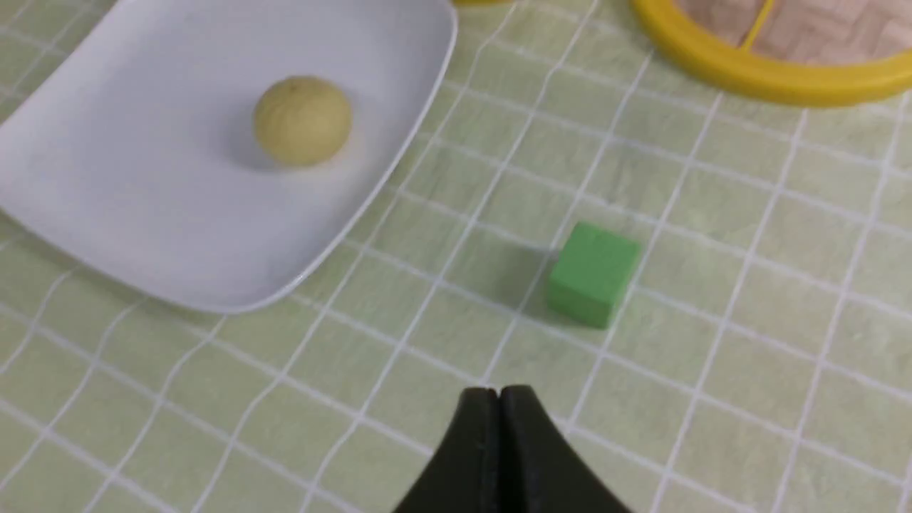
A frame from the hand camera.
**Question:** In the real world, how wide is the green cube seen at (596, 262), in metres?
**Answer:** The green cube seen at (596, 262): about 0.035 meters.

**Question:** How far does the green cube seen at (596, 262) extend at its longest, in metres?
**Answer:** Roughly 0.049 meters.

